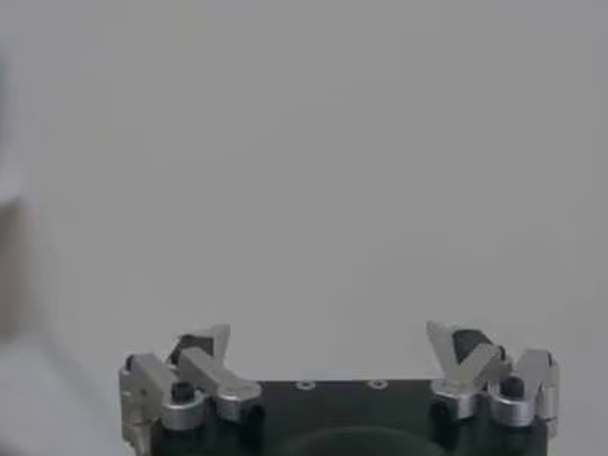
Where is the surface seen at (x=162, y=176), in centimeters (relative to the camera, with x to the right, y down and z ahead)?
(-16.6, -6.1, 59.1)

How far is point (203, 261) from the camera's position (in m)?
0.546

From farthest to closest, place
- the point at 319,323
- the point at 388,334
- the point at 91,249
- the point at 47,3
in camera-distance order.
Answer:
the point at 47,3
the point at 91,249
the point at 319,323
the point at 388,334

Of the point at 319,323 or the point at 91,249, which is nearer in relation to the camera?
the point at 319,323

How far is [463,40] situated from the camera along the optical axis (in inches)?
14.13

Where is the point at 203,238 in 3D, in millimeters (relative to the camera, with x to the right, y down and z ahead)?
(-108, 11, 546)

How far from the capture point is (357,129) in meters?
0.418

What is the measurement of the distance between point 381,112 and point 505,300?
0.172 meters

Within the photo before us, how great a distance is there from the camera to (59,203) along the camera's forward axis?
0.756 m

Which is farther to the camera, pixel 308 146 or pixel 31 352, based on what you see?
pixel 31 352

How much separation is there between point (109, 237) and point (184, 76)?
0.801ft

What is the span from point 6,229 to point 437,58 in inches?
32.04

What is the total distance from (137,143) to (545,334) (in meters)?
0.502

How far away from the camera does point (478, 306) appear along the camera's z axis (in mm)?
357

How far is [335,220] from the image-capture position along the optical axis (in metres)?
0.432

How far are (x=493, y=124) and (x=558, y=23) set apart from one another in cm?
7.4

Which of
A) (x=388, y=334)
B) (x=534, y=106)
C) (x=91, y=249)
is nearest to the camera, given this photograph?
(x=534, y=106)

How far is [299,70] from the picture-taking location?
457mm

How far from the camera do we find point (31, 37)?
80.8 cm

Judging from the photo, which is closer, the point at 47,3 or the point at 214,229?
the point at 214,229

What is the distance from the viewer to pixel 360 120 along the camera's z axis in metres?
0.417

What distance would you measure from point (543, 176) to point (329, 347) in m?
0.222

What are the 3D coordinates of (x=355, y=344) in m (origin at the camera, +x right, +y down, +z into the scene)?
(0.043, 0.097, 0.420)
